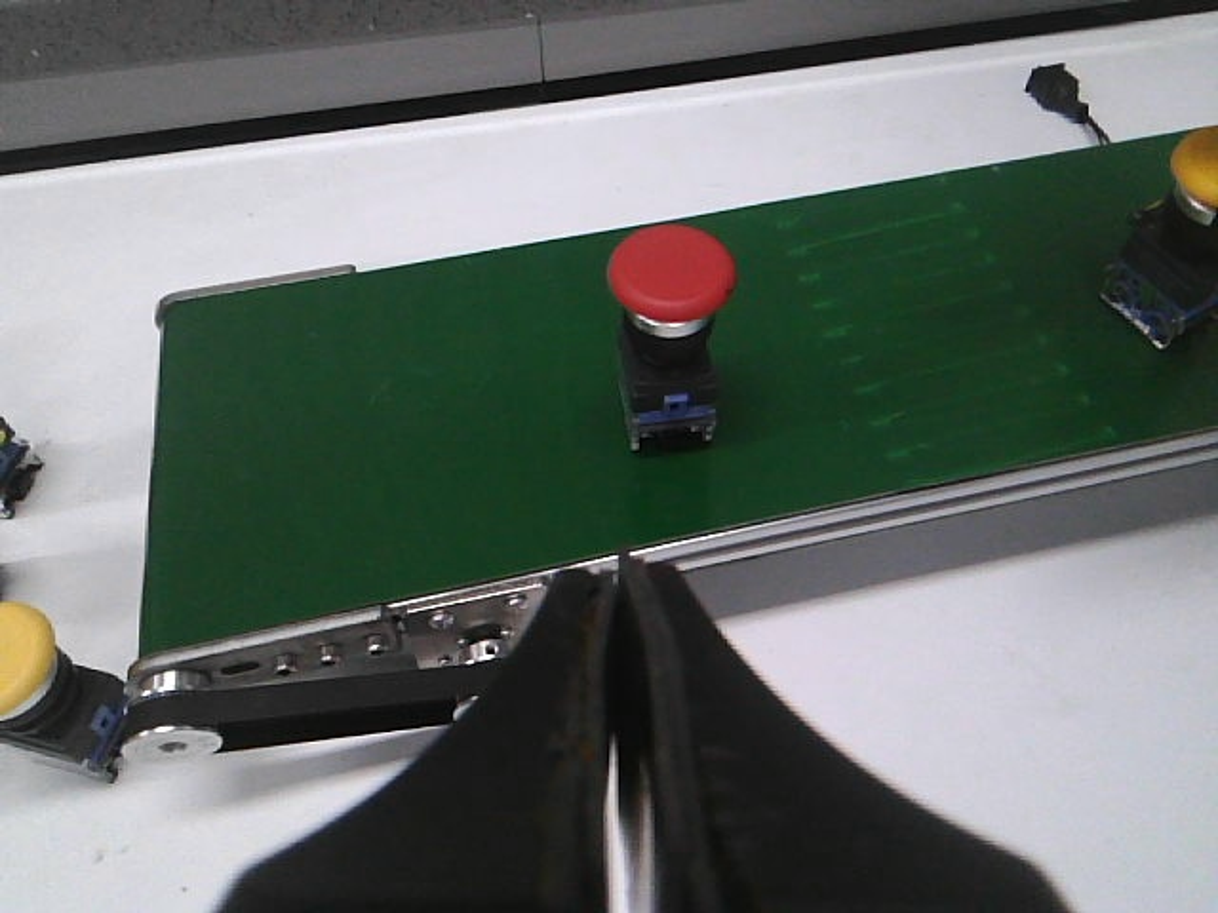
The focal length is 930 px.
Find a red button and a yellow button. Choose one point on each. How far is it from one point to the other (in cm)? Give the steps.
Red button: pixel (670, 271), depth ≈ 27.2 cm
Yellow button: pixel (27, 636), depth ≈ 28.6 cm
Offset in the image plane ≈ 22.3 cm
Depth offset = 28.6 − 27.2 = 1.4 cm
Total distance = √(offset in the image plane² + depth offset²) = √(22.3² + 1.4²) = 22.3 cm
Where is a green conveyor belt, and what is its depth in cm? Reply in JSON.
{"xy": [391, 432], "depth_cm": 33.7}
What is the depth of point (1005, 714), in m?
0.345
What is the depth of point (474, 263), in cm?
38.4
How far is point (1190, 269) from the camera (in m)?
0.327
